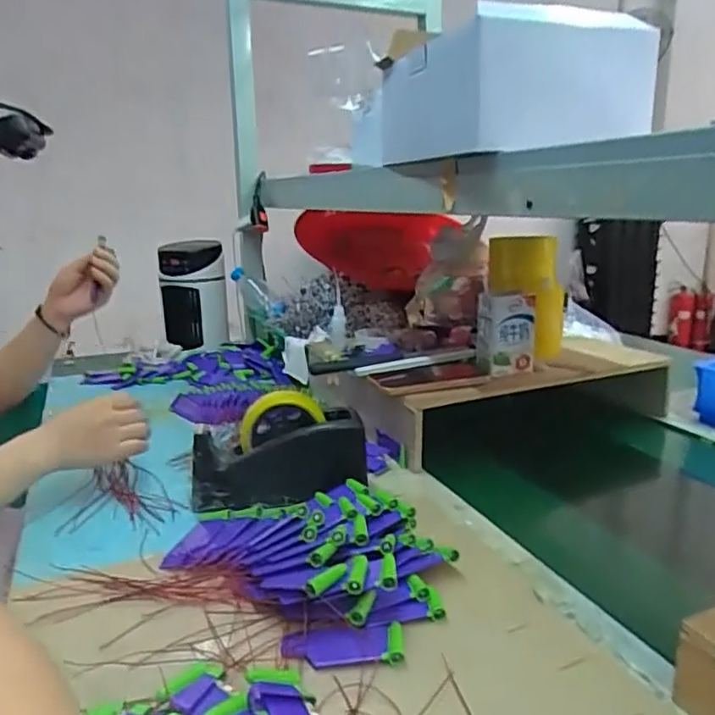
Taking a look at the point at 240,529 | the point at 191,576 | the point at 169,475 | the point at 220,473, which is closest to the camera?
the point at 191,576

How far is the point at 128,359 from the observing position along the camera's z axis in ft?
3.631

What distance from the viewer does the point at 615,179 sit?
0.424 metres

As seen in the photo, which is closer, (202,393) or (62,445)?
(62,445)

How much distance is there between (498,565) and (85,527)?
1.333ft

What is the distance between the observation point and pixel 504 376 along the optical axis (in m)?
0.786

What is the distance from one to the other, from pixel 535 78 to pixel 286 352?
58.4 centimetres

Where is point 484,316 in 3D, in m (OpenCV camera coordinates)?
(0.168, -0.054, 0.805)

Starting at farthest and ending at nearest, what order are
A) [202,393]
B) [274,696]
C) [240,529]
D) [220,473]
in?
[202,393]
[220,473]
[240,529]
[274,696]

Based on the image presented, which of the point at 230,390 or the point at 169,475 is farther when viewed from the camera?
the point at 230,390

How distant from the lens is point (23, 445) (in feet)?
2.032

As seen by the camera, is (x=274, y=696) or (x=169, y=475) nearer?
(x=274, y=696)

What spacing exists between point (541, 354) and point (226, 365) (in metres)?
0.544

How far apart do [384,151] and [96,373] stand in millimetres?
639

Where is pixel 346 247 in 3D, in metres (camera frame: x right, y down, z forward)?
(-0.023, -0.238, 1.315)

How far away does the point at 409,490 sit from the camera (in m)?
0.681

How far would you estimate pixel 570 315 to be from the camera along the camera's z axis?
4.062 feet

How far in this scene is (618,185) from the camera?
430 mm

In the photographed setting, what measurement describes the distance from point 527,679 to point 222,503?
34.7 cm

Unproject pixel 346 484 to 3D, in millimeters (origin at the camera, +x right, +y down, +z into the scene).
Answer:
(-12, 129, 620)

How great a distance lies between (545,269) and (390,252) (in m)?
0.411

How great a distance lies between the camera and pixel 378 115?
91.0 cm

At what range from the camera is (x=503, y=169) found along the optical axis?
52.9 centimetres
